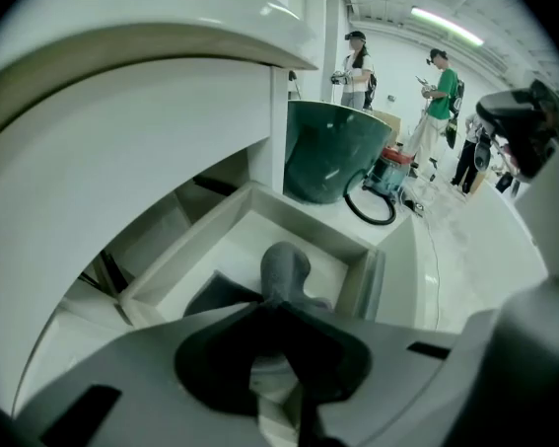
how far the point at (299, 185) from the open white drawer near (193, 249) Answer: 88.5 cm
From this vantage point, how far off is the point at (389, 176)? Answer: 109.6 cm
Camera distance of the point at (299, 185)? Answer: 97.6 cm
What's the camera depth reading for the point at (280, 106)? Answer: 18.5 cm
Could you estimate how far the open white drawer near (193, 249) is from the camera? Answer: 17.6 cm
Please estimate how far the point at (389, 176) lies from the point at (164, 264). Answer: 150.3 cm
Could you check which is nearer to the camera, the point at (397, 157) or the point at (291, 95)? Answer: the point at (397, 157)
Please determine how far apart the point at (280, 106) and the point at (291, 95) are. Answer: 178.7 cm
